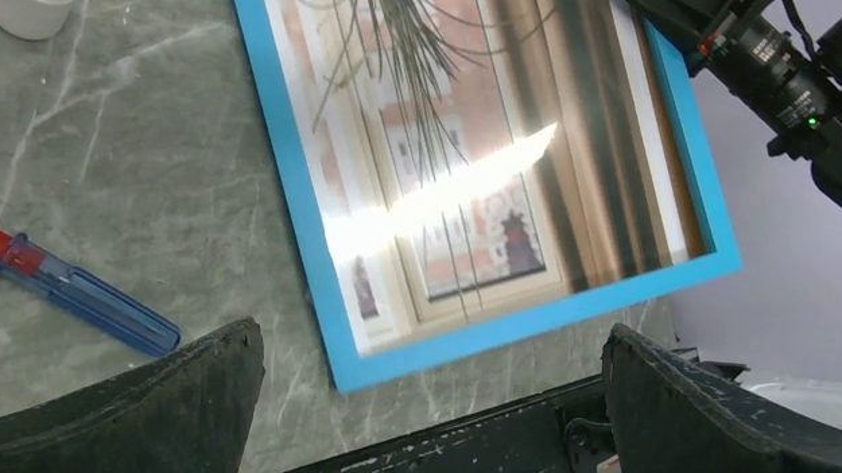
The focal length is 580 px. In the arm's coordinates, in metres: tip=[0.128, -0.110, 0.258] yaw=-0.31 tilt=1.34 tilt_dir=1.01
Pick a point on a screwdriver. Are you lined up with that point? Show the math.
Screwdriver: pixel (70, 289)
Spot straight below the gripper: (106, 399)
Error right in the picture ≈ -0.032 m
Error up in the picture ≈ 0.051 m
Picture right, in the arm's axes = (cos(yaw), sin(yaw)) = (cos(-0.31), sin(-0.31)) = (0.952, -0.305)
Picture up, in the arm's axes = (-sin(yaw), cos(yaw)) = (0.305, 0.952)
Move = error right × picture right + error up × picture up = -0.032 × (0.952, -0.305) + 0.051 × (0.305, 0.952) = (-0.015, 0.058) m
Goal = tip + move = (0.128, -0.110) + (-0.015, 0.058) = (0.113, -0.052) m
Distance to move = √((-0.015)² + 0.058²) = 0.060 m
Lined up (within 0.02 m)? 0.060 ≥ 0.02, so no
